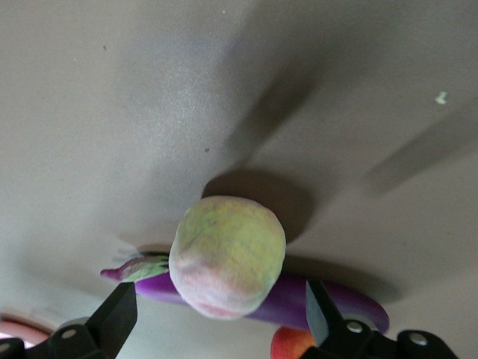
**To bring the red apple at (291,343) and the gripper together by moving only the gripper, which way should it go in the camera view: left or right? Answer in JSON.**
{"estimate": "right"}

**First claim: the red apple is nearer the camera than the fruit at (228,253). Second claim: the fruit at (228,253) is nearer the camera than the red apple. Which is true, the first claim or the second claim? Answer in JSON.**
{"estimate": "the second claim"}

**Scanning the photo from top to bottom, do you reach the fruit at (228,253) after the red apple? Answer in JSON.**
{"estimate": "no"}

